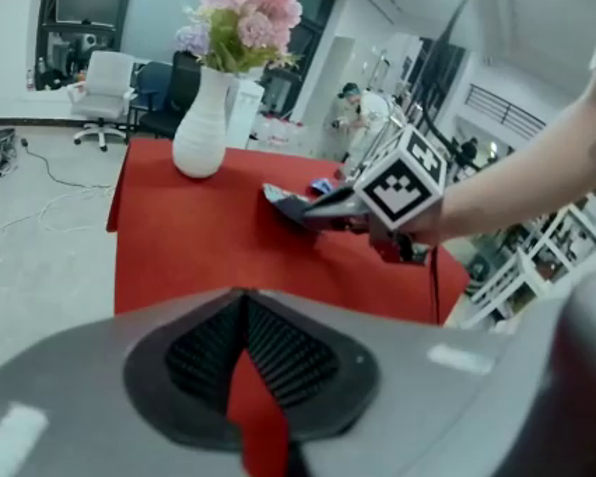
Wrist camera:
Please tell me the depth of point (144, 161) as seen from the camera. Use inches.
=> Approximately 12.5 in.
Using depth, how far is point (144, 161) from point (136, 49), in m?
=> About 2.444 m apart.
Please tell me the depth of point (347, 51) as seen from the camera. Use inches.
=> Somewhere near 85.0 in.
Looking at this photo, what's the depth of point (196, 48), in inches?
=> It's about 8.3 in away.
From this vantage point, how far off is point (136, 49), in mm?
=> I'd say 1210 mm.
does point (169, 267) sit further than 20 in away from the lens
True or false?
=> False
